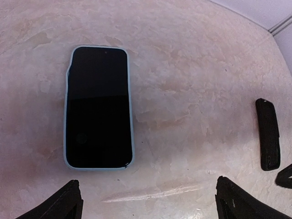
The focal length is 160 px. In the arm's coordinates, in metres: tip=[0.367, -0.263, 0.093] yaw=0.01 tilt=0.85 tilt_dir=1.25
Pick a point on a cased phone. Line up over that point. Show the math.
Cased phone: at (98, 107)
Spot straight below the gripper: (123, 178)
Error right in the picture ≈ -0.031 m
Error up in the picture ≈ 0.076 m
Picture right, in the arm's axes = (cos(yaw), sin(yaw)) = (cos(0.01), sin(0.01)) = (1.000, 0.010)
Picture up, in the arm's axes = (-sin(yaw), cos(yaw)) = (-0.010, 1.000)
Move = error right * picture right + error up * picture up = -0.031 * (1.000, 0.010) + 0.076 * (-0.010, 1.000) = (-0.032, 0.076) m
Goal = tip + move = (0.367, -0.263) + (-0.032, 0.076) = (0.335, -0.187) m
Distance to move = sqrt((-0.032)^2 + 0.076^2) = 0.082 m
Lined up already (within 0.02 m)? 0.082 >= 0.02, so no
